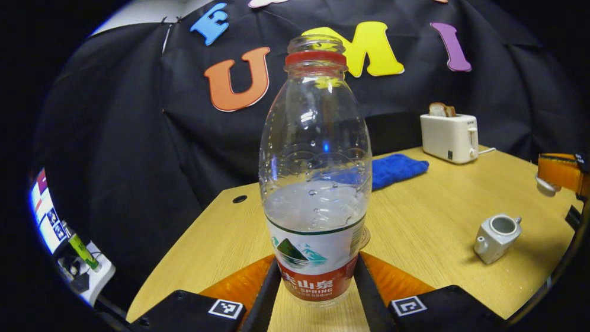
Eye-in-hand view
How far away does the point at (302,90) sit from the point where this was shot (centimetres)? 8.5cm
What distance is the point at (206,236) from the camera at (centimetres)? 40.3cm
how far is it the point at (321,63) to the point at (302,90)
Answer in centimetres. 2.0cm
How far is the point at (334,322) from me, looking through this camera (centimetres)? 13.7cm
